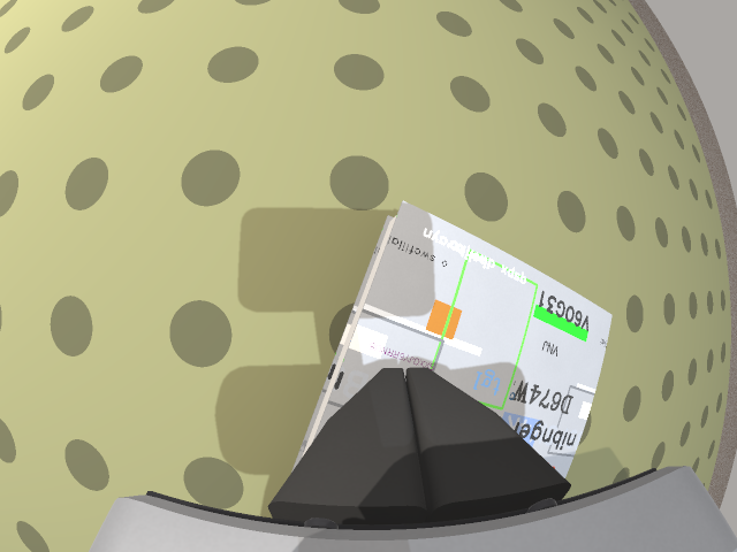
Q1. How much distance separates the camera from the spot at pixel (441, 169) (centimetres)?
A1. 13.6

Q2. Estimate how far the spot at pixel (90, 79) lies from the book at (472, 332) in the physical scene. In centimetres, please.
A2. 20.7

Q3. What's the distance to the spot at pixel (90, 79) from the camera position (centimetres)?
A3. 10.1

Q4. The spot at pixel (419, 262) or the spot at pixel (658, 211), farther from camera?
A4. spot at pixel (658, 211)

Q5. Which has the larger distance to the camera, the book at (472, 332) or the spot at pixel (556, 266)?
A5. spot at pixel (556, 266)

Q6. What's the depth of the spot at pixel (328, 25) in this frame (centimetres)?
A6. 13.3

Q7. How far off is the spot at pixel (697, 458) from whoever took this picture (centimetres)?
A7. 18.2

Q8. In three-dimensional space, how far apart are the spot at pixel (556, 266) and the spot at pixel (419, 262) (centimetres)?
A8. 8.5

